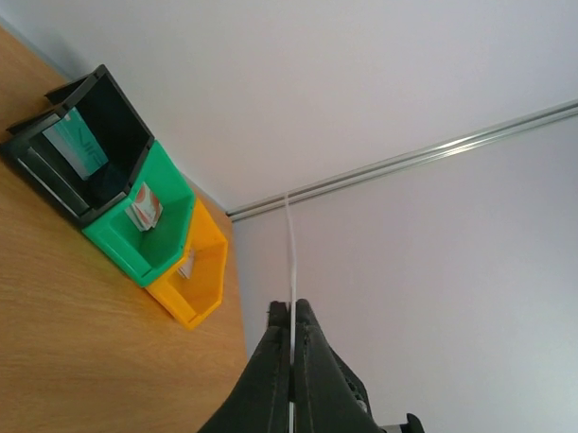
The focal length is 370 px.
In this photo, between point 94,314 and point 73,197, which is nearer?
point 73,197

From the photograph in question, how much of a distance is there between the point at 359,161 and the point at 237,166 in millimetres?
292

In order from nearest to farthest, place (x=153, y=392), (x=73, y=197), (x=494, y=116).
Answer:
(x=73, y=197) → (x=153, y=392) → (x=494, y=116)

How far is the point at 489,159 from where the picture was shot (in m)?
0.854

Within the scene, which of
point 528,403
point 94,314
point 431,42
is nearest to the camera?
point 94,314

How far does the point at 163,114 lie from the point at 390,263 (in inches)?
22.02

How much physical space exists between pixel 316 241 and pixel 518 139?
1.730ft

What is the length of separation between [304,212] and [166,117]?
427mm

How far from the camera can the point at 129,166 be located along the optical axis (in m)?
0.503

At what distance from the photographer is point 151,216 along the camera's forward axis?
1.904 feet

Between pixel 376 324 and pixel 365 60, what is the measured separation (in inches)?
20.56

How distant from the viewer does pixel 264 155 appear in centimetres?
80.0

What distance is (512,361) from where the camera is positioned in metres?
0.679

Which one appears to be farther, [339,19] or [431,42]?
[431,42]

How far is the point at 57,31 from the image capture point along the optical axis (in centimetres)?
48.3

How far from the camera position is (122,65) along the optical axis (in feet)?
1.776

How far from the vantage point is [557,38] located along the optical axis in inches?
25.48

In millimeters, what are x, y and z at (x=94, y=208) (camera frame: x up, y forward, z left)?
(10, 434, 230)

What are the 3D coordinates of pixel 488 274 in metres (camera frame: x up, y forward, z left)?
(-0.119, 0.754, -0.409)

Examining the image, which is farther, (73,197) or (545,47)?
(545,47)

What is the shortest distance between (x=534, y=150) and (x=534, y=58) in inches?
9.04

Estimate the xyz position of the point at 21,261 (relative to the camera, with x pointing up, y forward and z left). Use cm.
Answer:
(-4.6, 37.7, 27.5)

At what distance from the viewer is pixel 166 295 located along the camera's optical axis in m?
0.532
